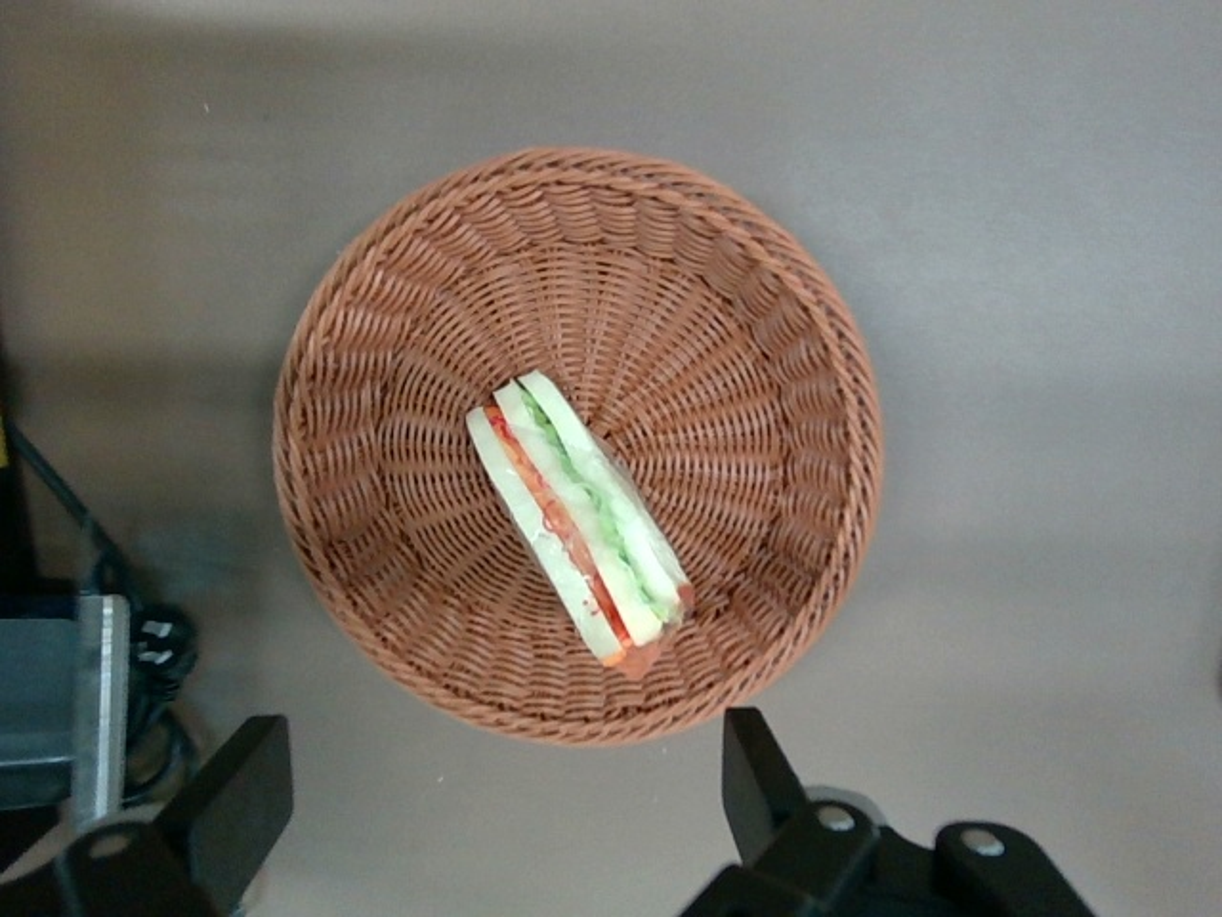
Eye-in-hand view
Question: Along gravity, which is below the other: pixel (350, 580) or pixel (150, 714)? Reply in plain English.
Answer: Of pixel (350, 580) and pixel (150, 714), pixel (150, 714) is lower.

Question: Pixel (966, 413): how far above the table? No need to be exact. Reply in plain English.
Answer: Relative to the table, the height of pixel (966, 413) is 0.00 m.

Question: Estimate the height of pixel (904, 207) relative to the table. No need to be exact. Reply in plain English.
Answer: Measured up from the table, pixel (904, 207) is at 0.00 m.

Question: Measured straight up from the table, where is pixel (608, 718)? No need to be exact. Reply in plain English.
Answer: Relative to the table, the height of pixel (608, 718) is 0.05 m.

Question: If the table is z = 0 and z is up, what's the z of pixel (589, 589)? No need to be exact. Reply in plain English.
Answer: Measured up from the table, pixel (589, 589) is at 0.11 m.

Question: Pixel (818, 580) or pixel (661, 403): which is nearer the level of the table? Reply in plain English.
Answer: Of pixel (818, 580) and pixel (661, 403), pixel (661, 403) is lower.

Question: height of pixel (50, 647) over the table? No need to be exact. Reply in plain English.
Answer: Relative to the table, the height of pixel (50, 647) is 0.07 m.

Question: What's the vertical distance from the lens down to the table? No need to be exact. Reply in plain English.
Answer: The camera is 0.40 m above the table.

